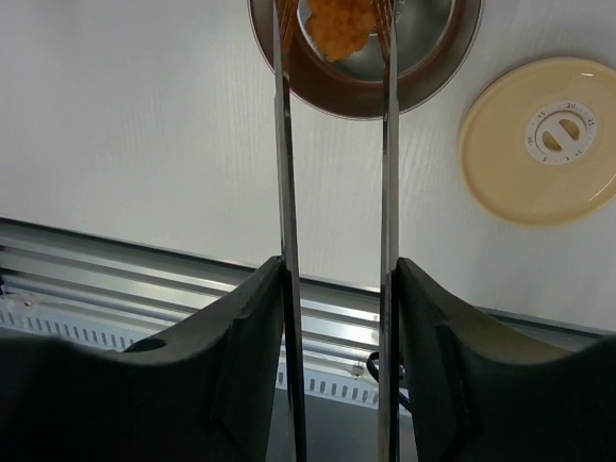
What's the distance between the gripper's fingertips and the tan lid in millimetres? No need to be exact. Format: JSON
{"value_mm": 191}

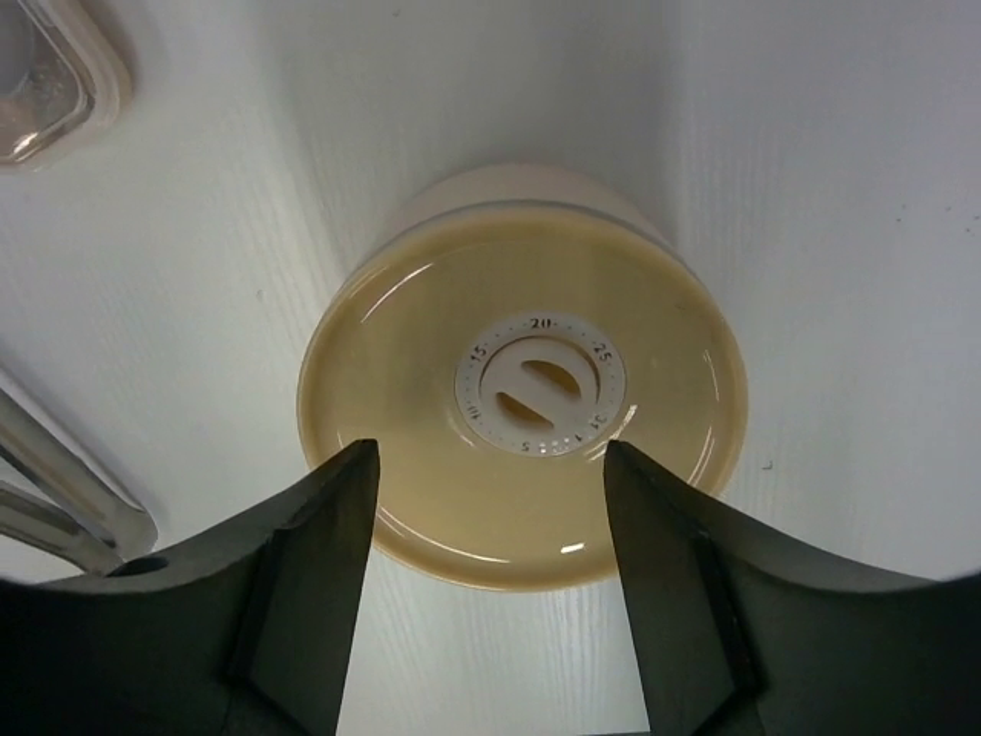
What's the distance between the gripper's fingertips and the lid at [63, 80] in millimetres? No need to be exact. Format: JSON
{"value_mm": 152}

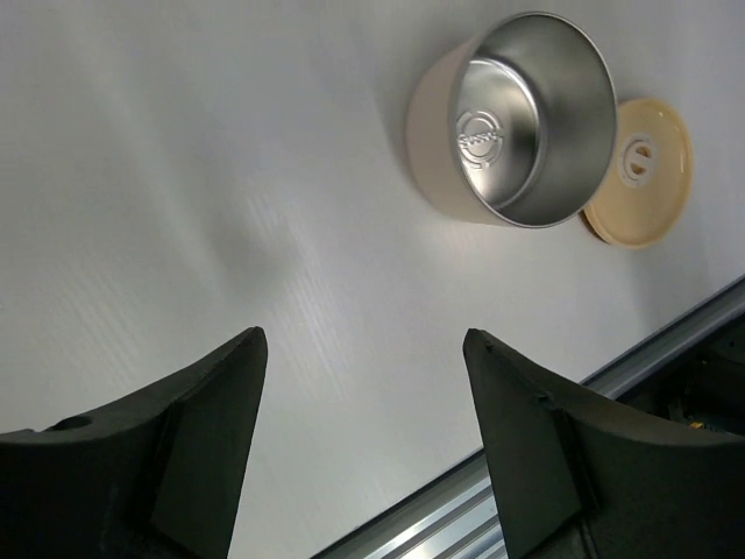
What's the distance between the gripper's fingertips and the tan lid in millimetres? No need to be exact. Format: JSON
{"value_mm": 309}

